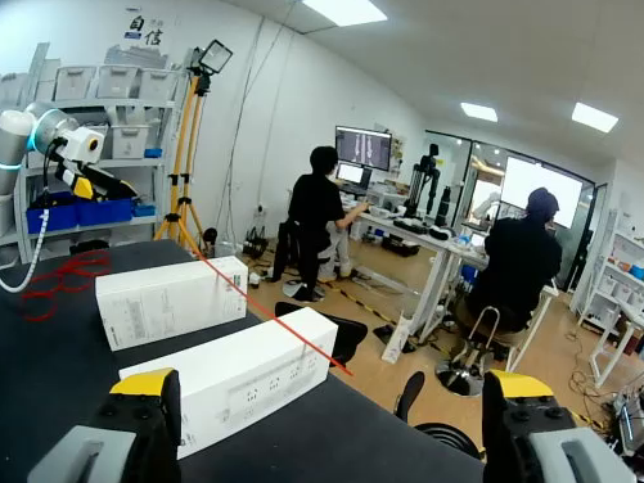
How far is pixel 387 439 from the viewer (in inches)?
11.24

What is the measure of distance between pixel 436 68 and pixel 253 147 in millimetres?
2473

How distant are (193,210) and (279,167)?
1290 millimetres

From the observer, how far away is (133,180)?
6.123ft

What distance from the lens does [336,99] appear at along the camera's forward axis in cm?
334.4

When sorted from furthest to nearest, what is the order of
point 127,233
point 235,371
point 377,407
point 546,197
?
point 127,233
point 546,197
point 377,407
point 235,371

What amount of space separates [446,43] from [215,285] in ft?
9.832

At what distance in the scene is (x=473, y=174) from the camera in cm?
509.0

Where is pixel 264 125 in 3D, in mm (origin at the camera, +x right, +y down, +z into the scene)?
(-637, -1277, 2734)

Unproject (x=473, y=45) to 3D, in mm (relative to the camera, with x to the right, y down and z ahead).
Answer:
(1448, -1966, 1825)

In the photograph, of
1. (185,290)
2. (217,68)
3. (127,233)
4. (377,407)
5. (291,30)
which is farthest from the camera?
(291,30)

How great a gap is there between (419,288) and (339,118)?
2500 mm

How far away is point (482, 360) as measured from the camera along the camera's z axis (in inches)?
54.22

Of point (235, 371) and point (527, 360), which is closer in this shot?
point (235, 371)

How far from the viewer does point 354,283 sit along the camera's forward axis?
2.608 meters

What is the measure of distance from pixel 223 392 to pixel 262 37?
3137mm

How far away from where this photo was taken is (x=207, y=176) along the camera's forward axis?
246.0 centimetres

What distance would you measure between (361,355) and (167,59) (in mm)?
2833

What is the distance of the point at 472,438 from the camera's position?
959mm

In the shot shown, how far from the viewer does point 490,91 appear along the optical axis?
2.724 metres

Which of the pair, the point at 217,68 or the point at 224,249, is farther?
the point at 224,249

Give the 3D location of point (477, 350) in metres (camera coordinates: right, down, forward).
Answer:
(0.947, 0.651, 1.357)

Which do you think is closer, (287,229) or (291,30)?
(287,229)
